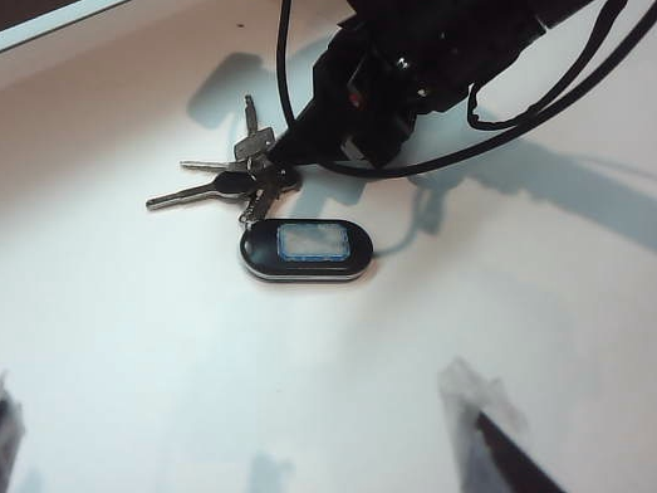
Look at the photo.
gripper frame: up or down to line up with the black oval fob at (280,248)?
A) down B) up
A
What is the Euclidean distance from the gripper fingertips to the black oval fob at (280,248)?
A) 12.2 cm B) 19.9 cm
B
